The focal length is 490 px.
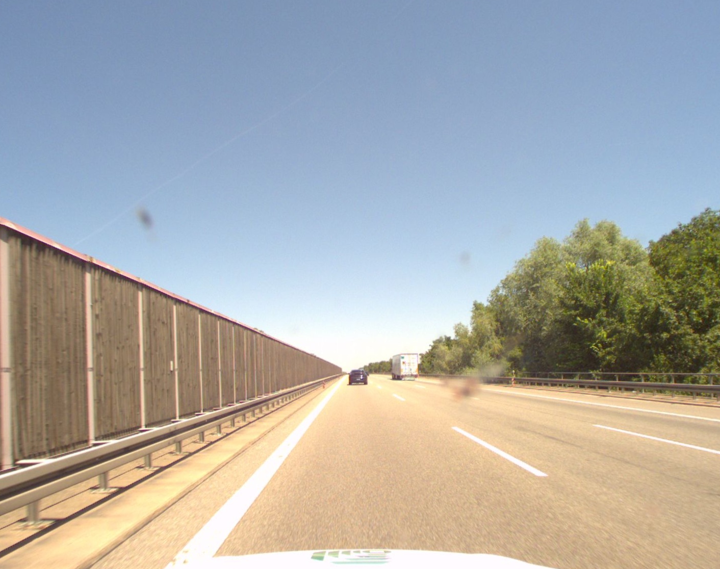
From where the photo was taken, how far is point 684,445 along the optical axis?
9.46m

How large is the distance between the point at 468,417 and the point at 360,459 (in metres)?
8.24

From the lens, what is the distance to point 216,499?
5510 millimetres

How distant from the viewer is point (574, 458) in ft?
26.9

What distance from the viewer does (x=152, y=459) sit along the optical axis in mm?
7020

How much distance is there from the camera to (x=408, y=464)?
25.3 ft

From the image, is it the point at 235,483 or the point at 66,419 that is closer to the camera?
the point at 235,483

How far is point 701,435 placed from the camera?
1103cm

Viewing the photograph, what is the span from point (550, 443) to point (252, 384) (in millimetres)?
13743

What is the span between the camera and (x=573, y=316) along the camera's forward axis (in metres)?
37.9

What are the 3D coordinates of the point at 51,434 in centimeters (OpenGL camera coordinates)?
(-433, -206, -655)

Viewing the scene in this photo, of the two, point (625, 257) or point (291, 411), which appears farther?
point (625, 257)

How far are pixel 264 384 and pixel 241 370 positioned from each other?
536 cm

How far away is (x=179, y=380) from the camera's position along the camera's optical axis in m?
11.8

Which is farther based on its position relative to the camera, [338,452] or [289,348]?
[289,348]

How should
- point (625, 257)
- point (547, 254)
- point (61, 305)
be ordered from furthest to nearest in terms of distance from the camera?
point (547, 254) > point (625, 257) > point (61, 305)

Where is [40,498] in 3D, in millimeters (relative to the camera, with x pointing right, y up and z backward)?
(-2678, -1761, -3825)

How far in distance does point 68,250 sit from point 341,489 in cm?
536

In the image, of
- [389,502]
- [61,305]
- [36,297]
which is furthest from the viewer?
[61,305]

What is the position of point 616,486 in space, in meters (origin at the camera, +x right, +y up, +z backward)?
(3.29, -2.57, -6.14)

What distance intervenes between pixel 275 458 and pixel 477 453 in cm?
366

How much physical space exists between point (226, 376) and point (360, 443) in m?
7.61

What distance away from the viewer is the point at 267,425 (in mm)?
12997
